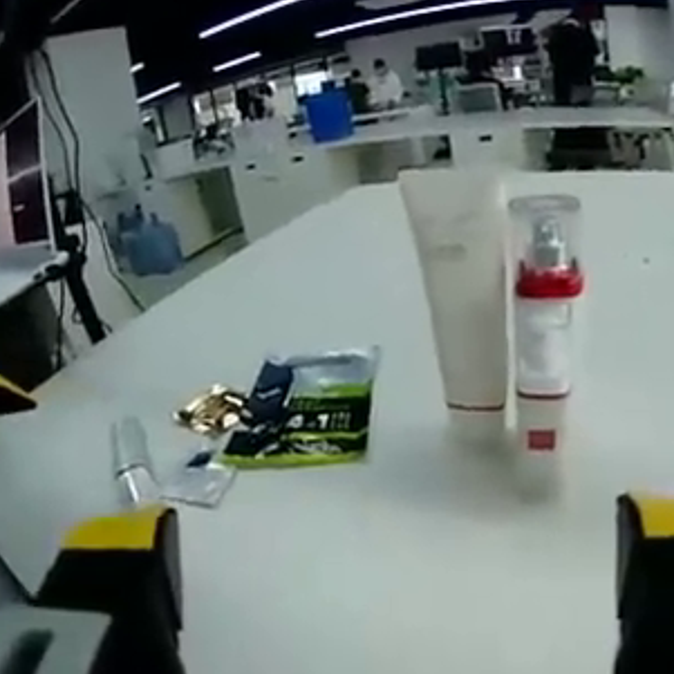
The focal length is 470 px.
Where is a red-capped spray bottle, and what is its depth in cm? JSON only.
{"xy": [543, 222], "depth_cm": 23.4}
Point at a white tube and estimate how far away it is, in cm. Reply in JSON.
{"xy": [453, 207], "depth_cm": 25.2}
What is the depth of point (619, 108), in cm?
274.7
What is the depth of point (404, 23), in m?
4.959
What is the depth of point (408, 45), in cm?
507.6
